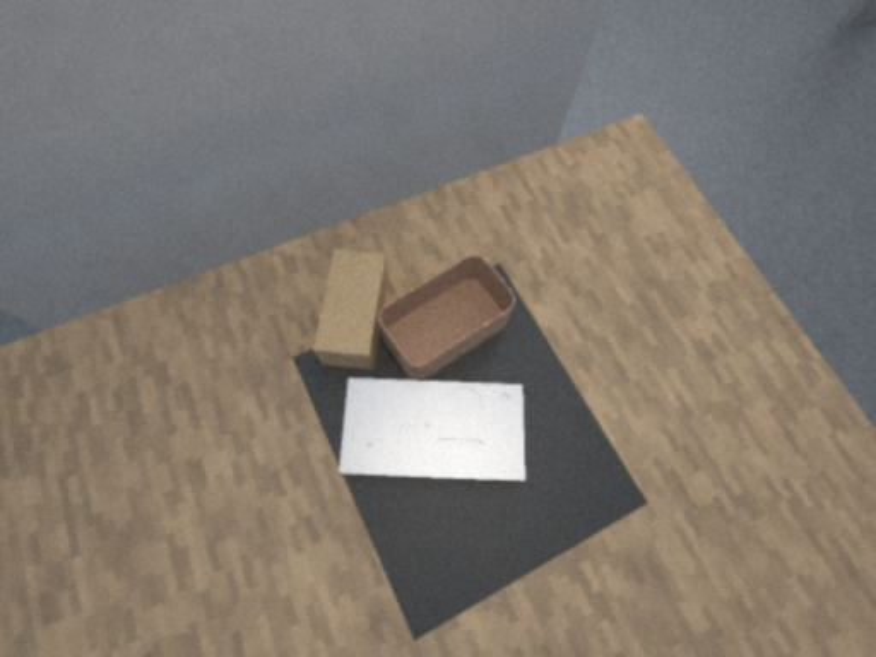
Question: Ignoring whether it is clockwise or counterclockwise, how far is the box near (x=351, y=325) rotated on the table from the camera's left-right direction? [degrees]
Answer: 84 deg

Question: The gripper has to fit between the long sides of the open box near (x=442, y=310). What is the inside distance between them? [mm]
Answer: 87 millimeters

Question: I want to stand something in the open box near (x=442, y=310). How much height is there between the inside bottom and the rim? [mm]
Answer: 67 millimeters

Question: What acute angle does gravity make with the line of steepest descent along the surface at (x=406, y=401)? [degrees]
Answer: 90 deg

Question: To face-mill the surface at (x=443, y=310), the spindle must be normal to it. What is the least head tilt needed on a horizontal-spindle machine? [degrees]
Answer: 90 deg

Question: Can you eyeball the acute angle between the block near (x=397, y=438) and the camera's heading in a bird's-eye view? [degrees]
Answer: 89 deg

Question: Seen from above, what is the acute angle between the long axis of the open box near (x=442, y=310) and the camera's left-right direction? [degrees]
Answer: 34 deg

